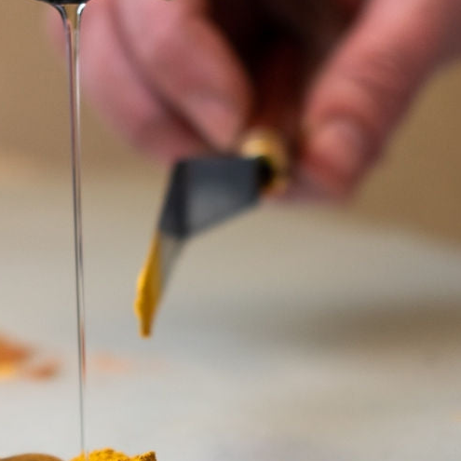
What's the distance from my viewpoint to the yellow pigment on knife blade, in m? 0.306 m.
